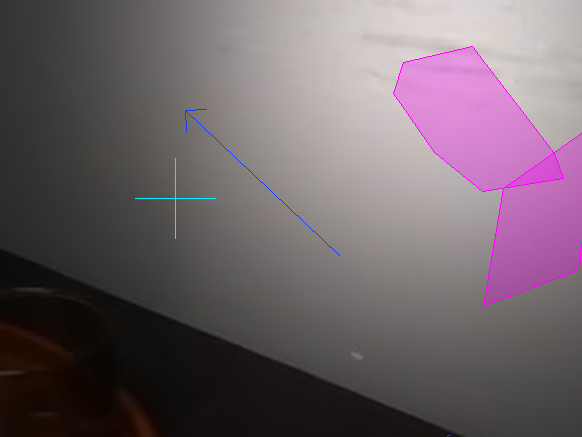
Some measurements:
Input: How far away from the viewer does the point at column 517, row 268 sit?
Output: I'd estimate 369 mm.
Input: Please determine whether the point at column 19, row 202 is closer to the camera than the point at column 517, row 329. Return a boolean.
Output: false
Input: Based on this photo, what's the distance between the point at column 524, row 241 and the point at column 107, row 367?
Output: They're about 174 mm apart.
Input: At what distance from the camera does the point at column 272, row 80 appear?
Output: 424 mm or so.
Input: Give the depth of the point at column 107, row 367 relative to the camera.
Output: 338 mm from the camera.
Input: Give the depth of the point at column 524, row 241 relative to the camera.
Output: It's roughly 365 mm from the lens.
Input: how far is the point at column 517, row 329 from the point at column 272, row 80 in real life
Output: Somewhere around 159 mm.
